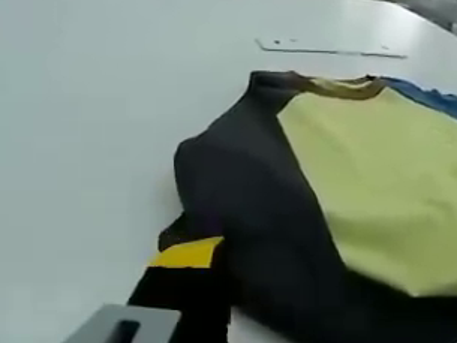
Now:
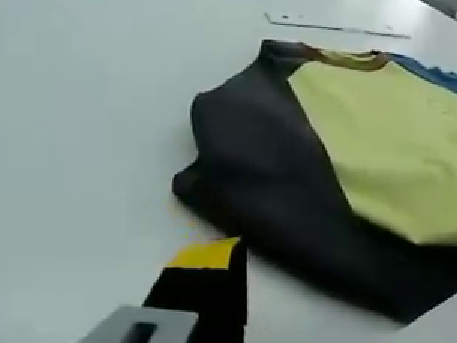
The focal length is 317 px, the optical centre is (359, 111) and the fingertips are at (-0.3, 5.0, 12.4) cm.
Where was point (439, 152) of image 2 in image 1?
[439, 190]
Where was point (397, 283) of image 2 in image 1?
[393, 341]
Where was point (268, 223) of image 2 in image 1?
[258, 285]
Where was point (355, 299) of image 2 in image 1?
out of view
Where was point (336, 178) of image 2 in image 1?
[328, 230]
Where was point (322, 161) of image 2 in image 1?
[313, 210]
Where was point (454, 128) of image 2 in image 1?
[454, 160]
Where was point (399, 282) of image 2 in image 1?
[395, 339]
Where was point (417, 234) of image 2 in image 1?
[415, 286]
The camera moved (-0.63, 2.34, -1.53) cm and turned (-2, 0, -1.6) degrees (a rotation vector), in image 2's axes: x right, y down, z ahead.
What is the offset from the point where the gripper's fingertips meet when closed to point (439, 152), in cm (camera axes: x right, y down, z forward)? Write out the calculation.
In image 1: (439, 190)
Lens distortion: too large to triangulate
Depth ~ 27.9 cm
Right of the camera ~ 7.3 cm
Down from the camera ~ 3.7 cm
From the fingertips = (right, down, depth) - fingertips = (7.3, 3.7, 27.9) - (-0.3, 5.0, 12.4) = (7.6, -1.3, 15.5) cm
Would the fingertips close on that exact spot? no
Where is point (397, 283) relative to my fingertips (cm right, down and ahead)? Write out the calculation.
In image 1: (393, 341)
Lens distortion: too large to triangulate
Depth ~ 15.9 cm
Right of the camera ~ 2.2 cm
Down from the camera ~ 9.8 cm
From the fingertips = (right, down, depth) - fingertips = (2.2, 9.8, 15.9) - (-0.3, 5.0, 12.4) = (2.5, 4.8, 3.5) cm
Would the fingertips close on that exact spot? no
